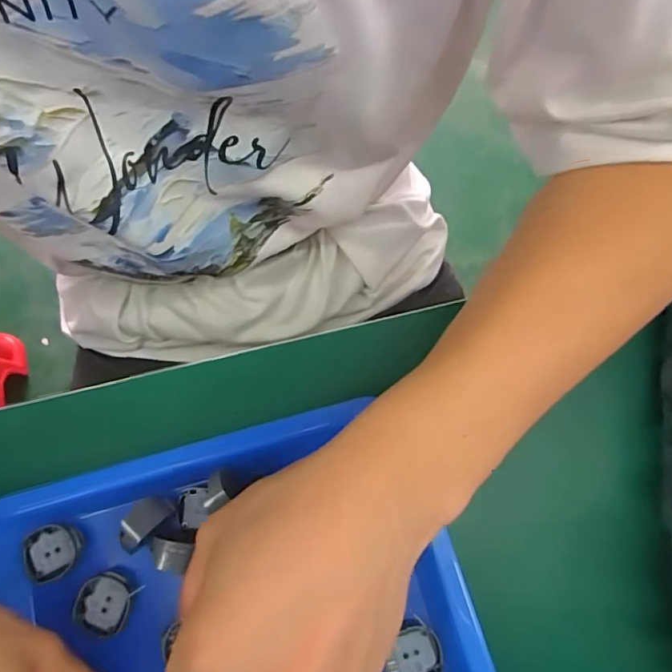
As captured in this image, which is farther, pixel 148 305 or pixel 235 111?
pixel 148 305

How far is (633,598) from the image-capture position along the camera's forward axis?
0.28 m

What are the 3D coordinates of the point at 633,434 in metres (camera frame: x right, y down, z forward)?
(0.162, 0.055, 0.295)

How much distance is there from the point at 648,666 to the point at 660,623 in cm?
2.2

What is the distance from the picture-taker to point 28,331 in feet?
3.24

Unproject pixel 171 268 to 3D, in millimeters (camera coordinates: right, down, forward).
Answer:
(-101, -41, 305)

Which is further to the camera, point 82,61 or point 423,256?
point 423,256

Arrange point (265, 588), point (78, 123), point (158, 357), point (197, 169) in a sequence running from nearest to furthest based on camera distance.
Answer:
point (265, 588) → point (78, 123) → point (197, 169) → point (158, 357)

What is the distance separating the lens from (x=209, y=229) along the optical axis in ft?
1.00

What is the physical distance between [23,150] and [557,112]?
0.23m

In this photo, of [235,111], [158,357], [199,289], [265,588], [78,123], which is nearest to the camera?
[265,588]

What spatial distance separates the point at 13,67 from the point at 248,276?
20.9cm

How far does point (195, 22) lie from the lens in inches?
7.31

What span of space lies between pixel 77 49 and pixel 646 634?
0.37 m

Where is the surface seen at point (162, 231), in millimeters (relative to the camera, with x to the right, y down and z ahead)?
(-97, -57, 277)

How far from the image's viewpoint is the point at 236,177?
0.919 feet

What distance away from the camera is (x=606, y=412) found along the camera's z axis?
311 millimetres

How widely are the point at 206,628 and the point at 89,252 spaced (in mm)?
224

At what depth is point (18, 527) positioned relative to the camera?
0.765 ft

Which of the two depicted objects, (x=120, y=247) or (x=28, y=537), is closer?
(x=28, y=537)

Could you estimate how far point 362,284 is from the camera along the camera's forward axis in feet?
1.36

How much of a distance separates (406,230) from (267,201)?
0.449 feet

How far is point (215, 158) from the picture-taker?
269mm
